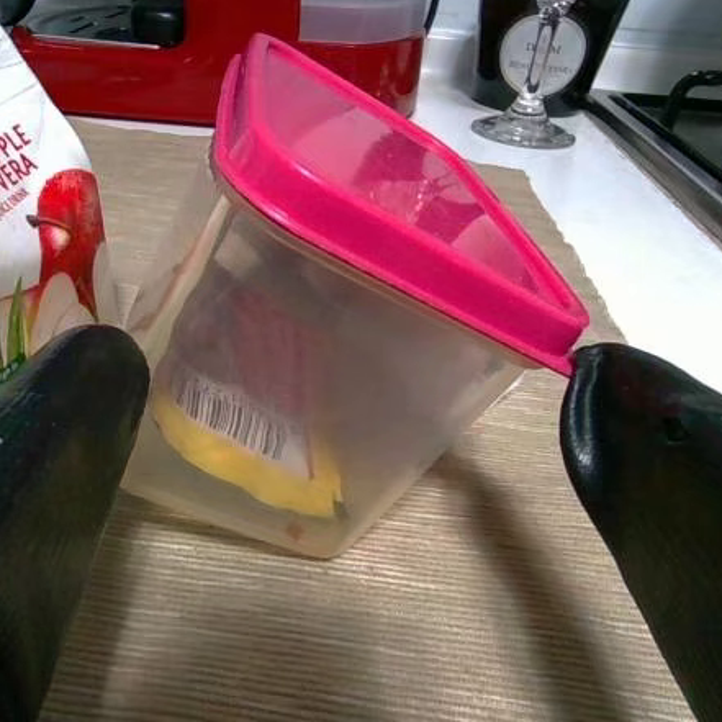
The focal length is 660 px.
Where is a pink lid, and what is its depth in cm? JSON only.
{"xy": [392, 234], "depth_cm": 8.3}
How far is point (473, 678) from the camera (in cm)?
10.6
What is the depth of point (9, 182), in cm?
13.2
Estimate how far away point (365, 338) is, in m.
0.094
